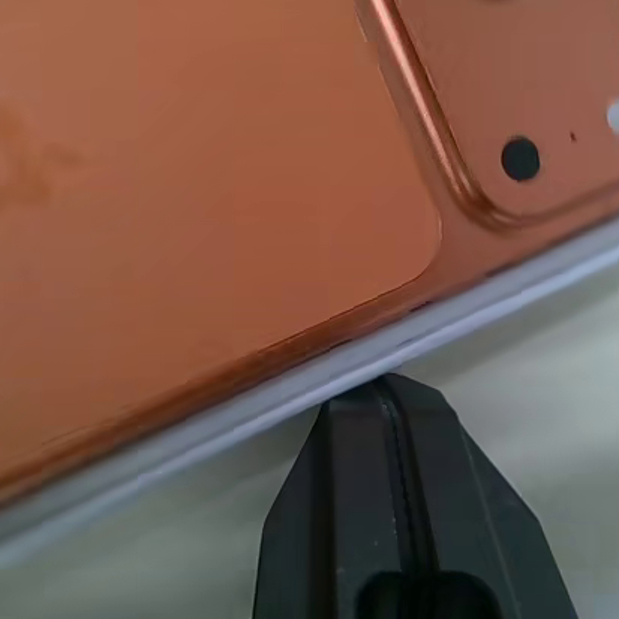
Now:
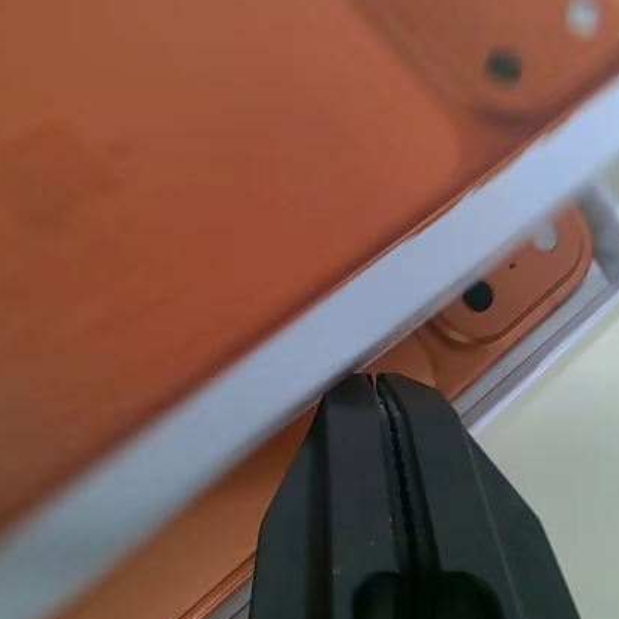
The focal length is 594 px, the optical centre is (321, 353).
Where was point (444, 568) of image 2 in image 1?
on the gripper
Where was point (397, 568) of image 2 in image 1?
on the gripper
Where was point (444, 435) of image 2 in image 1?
on the gripper
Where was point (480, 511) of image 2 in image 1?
on the gripper
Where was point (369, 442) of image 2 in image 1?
on the gripper
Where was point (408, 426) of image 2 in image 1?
on the gripper
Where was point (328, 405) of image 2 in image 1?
on the gripper
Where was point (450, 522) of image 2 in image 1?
on the gripper
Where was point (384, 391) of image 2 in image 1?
on the gripper
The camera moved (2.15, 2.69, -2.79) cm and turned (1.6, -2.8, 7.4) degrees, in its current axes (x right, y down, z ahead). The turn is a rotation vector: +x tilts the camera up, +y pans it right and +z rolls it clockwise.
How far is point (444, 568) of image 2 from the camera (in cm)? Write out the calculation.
Same point in image 1: it moves with the camera, so can't triangulate
Depth by eye ≈ 5.7 cm
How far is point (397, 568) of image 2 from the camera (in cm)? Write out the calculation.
Same point in image 1: it moves with the camera, so can't triangulate
Depth by eye ≈ 6.0 cm
